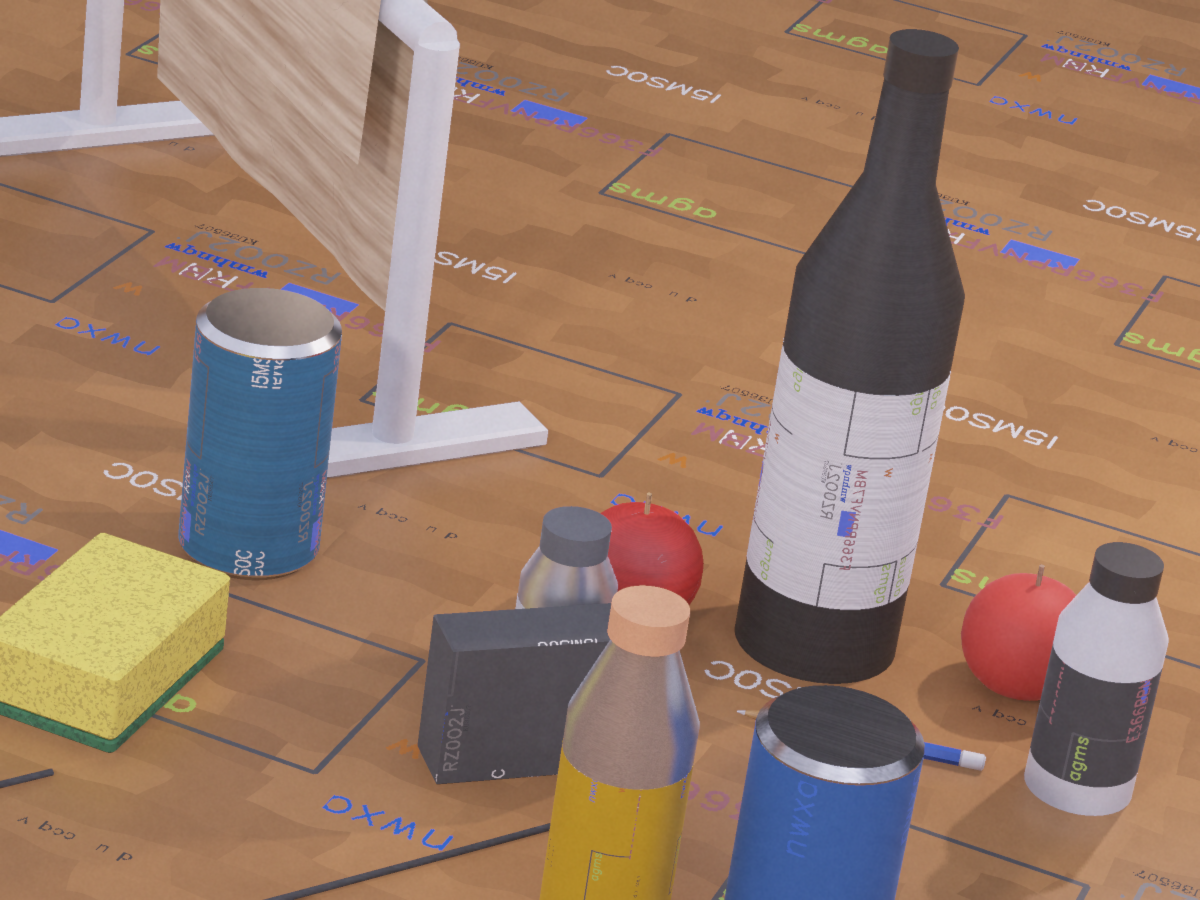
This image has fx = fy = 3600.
From where the picture was taken, the box near <505, 689> is about 5 feet away.
Measured from the camera, the bottle near <859, 398> is 5 feet away.
From the lens, pixel <452, 363> is about 6 feet away.
